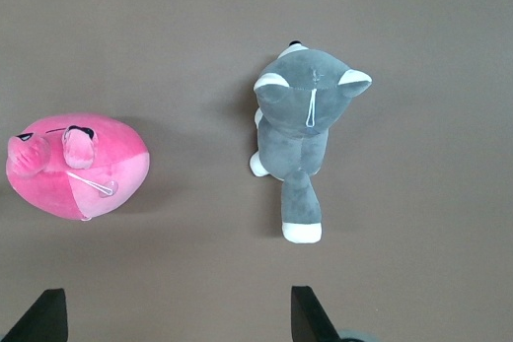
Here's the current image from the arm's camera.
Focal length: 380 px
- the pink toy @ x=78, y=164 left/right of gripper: left
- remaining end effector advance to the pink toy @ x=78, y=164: 25.9 centimetres
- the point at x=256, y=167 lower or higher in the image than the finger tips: higher
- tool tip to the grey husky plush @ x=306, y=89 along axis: 29.6 centimetres
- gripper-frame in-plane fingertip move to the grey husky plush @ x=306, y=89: right: 13.3 centimetres and up: 10.4 centimetres
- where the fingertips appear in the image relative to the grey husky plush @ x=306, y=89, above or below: below
